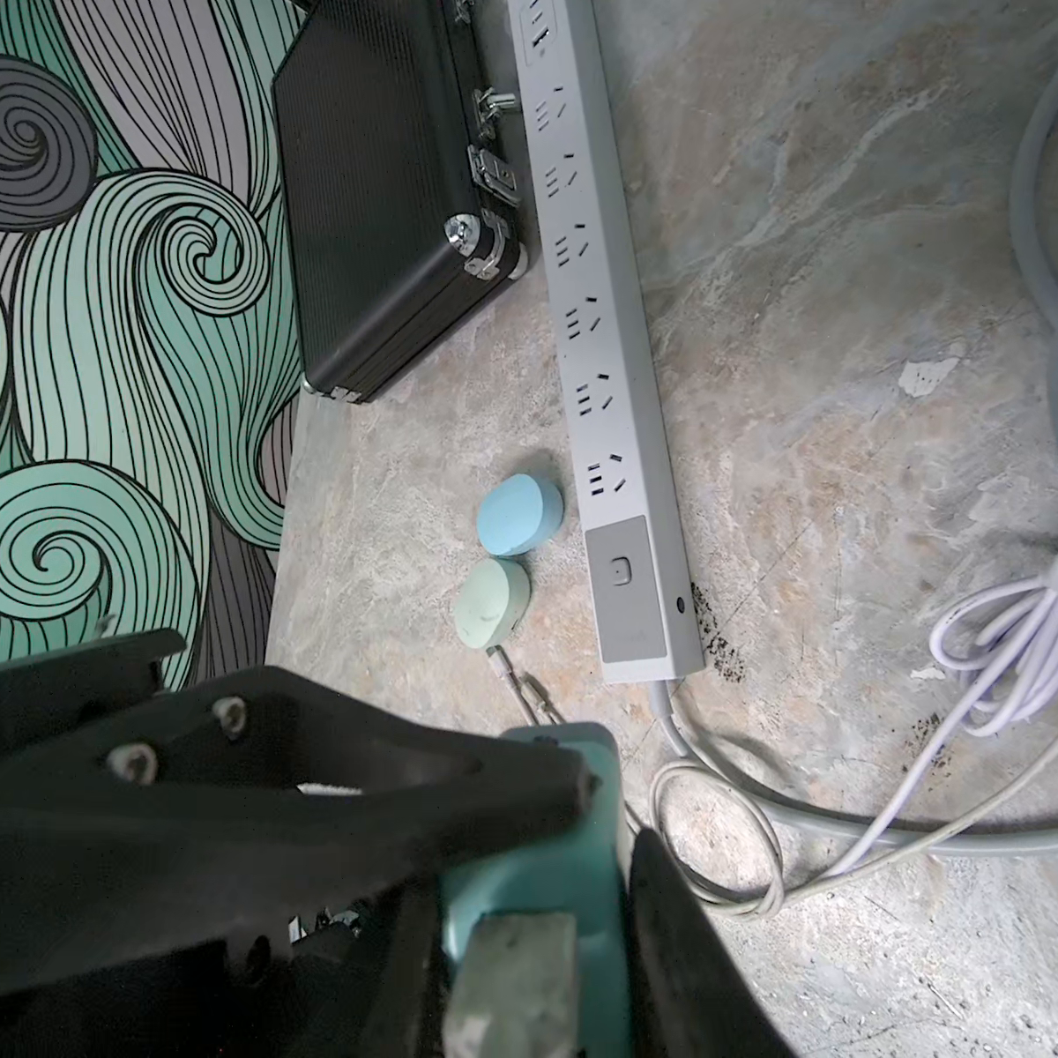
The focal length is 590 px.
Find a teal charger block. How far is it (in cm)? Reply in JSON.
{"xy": [562, 872], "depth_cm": 8.1}
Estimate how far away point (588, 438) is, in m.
0.324
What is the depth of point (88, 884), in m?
0.072
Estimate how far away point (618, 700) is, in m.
0.332
